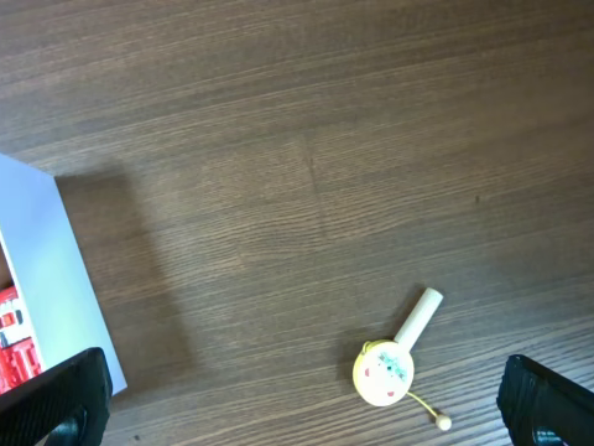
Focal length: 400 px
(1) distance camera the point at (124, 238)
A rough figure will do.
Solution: Approximately 344 millimeters.
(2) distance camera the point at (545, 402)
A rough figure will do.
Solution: Approximately 75 millimeters.
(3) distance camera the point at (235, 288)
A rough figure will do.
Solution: Approximately 336 millimeters.
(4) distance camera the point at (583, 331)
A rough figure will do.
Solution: Approximately 327 millimeters.
